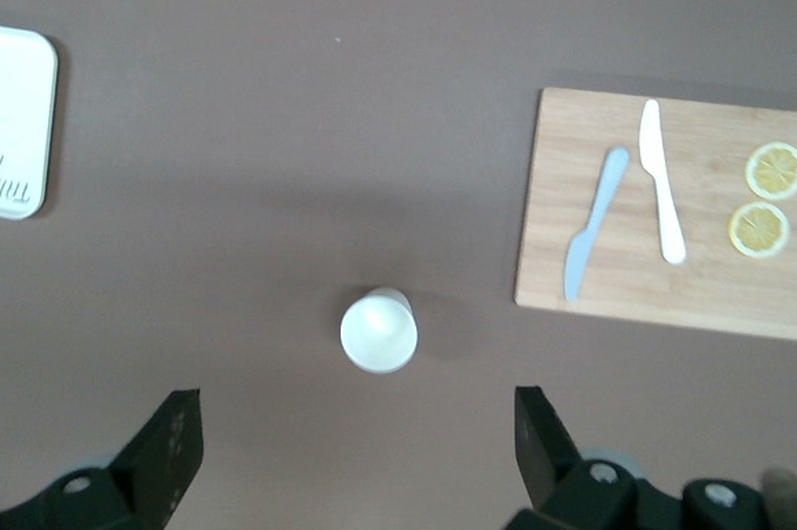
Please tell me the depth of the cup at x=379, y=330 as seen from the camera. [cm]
About 54.8 cm from the camera.
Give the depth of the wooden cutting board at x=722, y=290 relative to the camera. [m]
0.571 m from the camera.
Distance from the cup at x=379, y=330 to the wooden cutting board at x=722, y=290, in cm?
Roughly 37.2 cm in a straight line.
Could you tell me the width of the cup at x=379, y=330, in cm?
Around 7.5 cm across.
